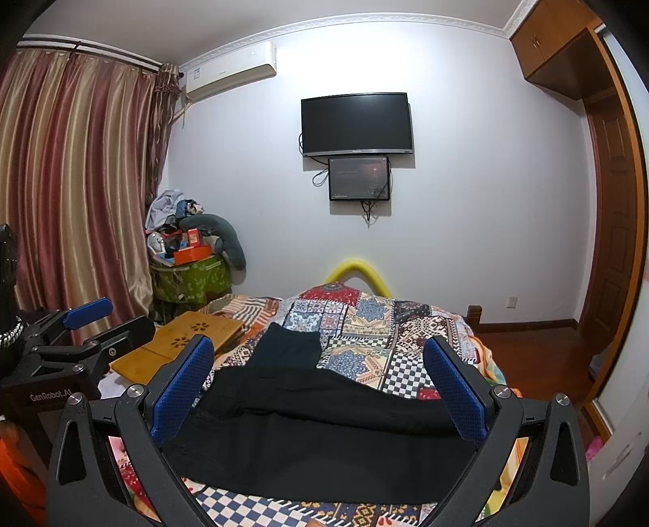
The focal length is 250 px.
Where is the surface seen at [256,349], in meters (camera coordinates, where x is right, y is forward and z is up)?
(-0.192, 0.750, -0.253)

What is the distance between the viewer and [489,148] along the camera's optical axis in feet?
4.173

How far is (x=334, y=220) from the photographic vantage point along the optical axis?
5.548 feet

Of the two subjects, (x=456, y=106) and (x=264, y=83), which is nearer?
(x=456, y=106)

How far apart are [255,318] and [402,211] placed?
1.126 meters

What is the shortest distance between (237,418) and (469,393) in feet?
1.507

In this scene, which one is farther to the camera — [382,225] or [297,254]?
[297,254]

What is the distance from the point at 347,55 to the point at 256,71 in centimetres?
69.4

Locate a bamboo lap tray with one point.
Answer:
[188,334]

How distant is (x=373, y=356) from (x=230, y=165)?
5.790 feet

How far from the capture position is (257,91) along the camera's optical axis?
61.54 inches

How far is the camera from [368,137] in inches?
55.62

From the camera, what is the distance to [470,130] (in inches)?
50.27

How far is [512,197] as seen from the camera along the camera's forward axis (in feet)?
4.310

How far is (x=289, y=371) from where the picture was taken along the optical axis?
1.962 feet

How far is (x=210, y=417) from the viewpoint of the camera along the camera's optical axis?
43.7cm

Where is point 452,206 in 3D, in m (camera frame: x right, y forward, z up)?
(0.901, 1.459, 0.413)

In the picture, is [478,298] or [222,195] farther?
[222,195]
